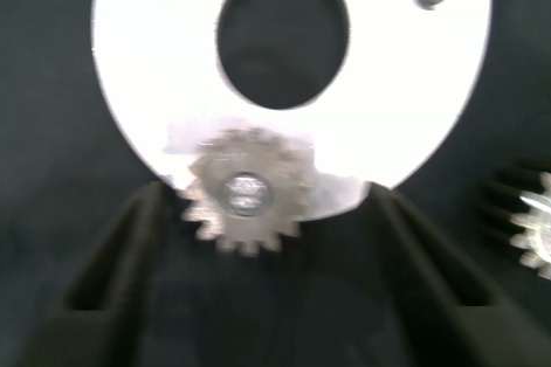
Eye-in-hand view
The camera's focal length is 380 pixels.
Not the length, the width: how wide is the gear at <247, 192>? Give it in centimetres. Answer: 3.7 centimetres
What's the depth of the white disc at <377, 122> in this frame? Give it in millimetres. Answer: 139 millimetres
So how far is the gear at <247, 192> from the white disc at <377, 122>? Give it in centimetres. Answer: 6.1 centimetres
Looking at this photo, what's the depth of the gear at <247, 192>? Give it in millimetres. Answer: 115 millimetres
